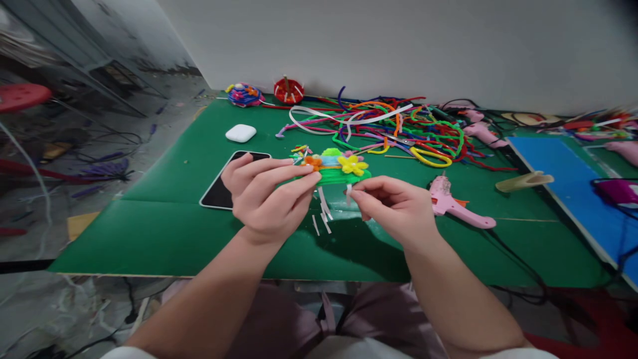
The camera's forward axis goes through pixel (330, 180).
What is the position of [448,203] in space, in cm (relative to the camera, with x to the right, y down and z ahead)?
(20.8, 5.4, 27.6)

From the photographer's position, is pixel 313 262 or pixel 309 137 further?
pixel 309 137

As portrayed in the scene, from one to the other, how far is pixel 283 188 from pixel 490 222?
0.35 metres

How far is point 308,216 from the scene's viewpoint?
262mm

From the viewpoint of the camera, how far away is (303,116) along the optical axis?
1.435 feet

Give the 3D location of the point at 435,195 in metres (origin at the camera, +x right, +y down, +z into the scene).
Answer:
(0.192, 0.036, 0.286)

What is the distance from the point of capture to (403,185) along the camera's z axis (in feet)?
0.45

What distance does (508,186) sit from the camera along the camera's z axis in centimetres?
31.5

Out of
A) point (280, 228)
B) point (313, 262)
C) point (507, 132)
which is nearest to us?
point (280, 228)

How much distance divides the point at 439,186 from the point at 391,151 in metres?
0.14

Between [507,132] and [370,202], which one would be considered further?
[507,132]

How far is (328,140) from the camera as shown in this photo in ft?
1.22

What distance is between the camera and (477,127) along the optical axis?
419 millimetres

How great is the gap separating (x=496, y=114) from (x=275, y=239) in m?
0.75

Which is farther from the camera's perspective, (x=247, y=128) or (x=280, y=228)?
(x=247, y=128)

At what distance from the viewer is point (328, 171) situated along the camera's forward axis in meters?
0.14

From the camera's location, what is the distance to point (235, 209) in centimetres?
12.3

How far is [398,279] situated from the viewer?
0.22 m

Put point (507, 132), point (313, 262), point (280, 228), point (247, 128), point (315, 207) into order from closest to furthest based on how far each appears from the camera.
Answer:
1. point (280, 228)
2. point (313, 262)
3. point (315, 207)
4. point (247, 128)
5. point (507, 132)

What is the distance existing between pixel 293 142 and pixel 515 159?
0.55 m

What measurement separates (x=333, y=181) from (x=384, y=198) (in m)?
0.06

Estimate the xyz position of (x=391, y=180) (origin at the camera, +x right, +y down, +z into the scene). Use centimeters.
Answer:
(5.5, 0.1, 14.1)

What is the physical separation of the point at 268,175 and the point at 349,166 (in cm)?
6.9
